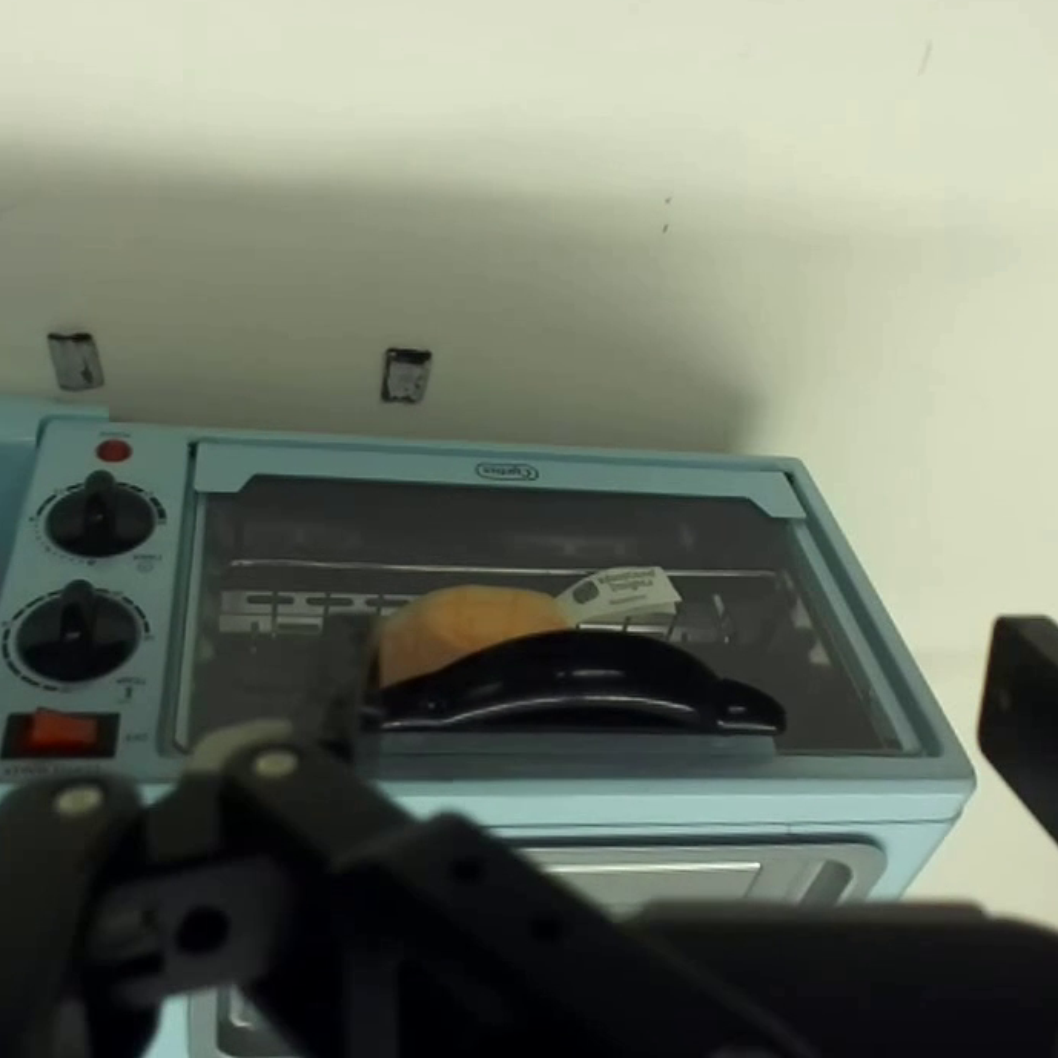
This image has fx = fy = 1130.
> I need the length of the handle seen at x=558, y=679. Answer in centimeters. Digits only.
10.6
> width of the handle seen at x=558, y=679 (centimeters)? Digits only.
3.0
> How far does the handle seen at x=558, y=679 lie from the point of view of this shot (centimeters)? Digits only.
33.6
